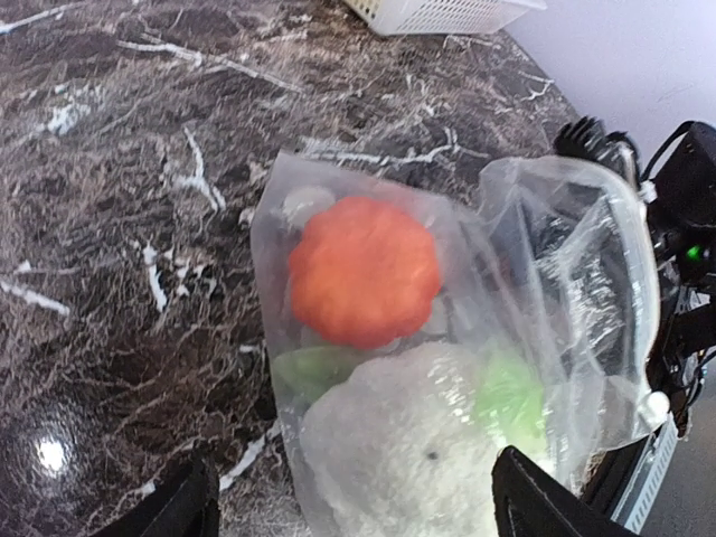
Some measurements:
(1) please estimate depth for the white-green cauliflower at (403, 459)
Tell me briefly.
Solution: The white-green cauliflower at (403, 459) has a depth from the camera of 4.8 inches.
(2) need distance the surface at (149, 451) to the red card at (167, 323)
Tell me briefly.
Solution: There isn't a red card in this view.
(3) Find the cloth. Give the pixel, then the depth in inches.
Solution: I can't see the cloth here.
